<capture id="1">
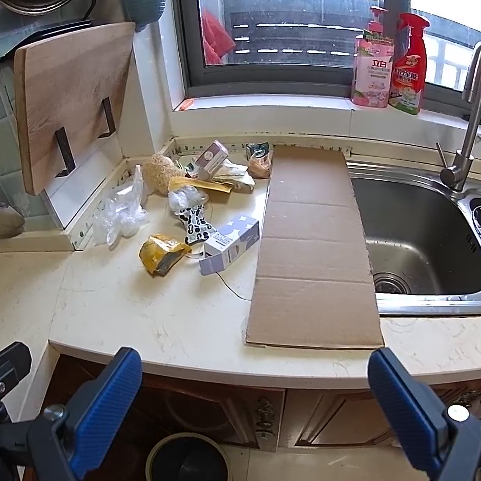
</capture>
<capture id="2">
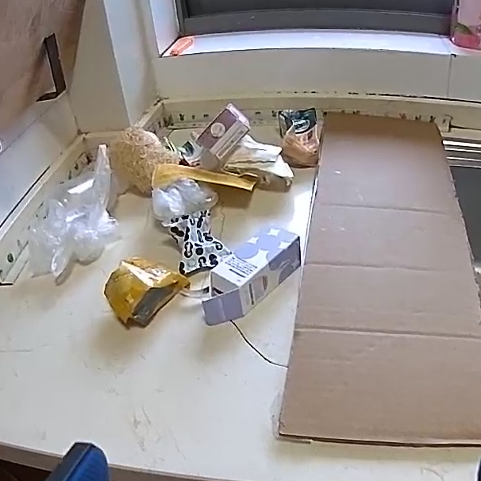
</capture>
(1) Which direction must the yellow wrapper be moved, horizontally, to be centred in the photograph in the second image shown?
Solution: Right.
